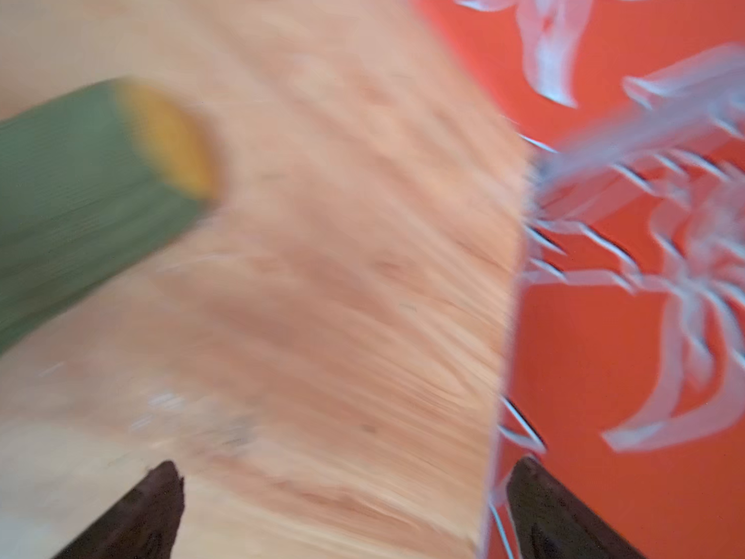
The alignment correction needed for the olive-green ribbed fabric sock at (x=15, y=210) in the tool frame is 15.9 centimetres left and 4.2 centimetres up.
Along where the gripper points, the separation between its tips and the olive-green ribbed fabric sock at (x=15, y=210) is 10.2 centimetres.
